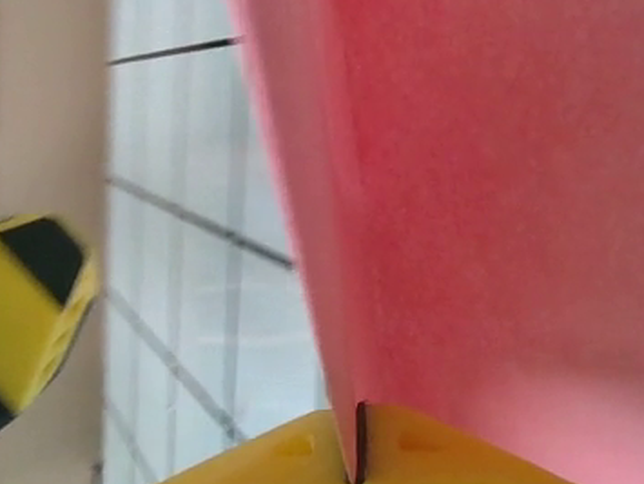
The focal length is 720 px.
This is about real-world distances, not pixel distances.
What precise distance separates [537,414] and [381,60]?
0.279 feet

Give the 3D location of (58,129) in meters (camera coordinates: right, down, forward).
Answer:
(-0.237, -0.102, 0.644)

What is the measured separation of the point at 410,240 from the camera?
165 mm

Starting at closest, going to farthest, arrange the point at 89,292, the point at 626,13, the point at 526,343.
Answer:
the point at 626,13
the point at 526,343
the point at 89,292

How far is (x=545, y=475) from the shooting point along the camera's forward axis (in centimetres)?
7.3

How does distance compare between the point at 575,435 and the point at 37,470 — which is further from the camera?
the point at 37,470

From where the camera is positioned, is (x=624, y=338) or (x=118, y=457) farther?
(x=118, y=457)

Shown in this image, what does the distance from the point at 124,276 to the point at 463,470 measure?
55.0 centimetres

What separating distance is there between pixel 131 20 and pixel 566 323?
19.31 inches

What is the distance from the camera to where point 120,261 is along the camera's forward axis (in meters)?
0.601

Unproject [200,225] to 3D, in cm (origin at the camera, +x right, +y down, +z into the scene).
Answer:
(-7.0, -1.0, 41.9)

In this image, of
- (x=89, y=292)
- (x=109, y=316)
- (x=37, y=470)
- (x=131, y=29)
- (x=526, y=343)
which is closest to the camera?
(x=526, y=343)

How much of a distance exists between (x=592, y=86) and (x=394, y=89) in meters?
0.045

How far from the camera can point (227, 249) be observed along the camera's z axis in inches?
14.99

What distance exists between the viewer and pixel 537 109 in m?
0.144

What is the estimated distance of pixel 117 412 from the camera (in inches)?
24.62

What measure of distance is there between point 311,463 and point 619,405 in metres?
0.088

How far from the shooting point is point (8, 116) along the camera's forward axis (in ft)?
2.056

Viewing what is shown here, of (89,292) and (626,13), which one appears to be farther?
(89,292)

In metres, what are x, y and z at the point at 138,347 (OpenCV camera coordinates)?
(-0.139, 0.079, 0.557)

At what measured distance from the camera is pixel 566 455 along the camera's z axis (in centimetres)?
14.9

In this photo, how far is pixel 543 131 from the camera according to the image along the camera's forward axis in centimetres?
14.4

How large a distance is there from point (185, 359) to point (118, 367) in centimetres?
18.9
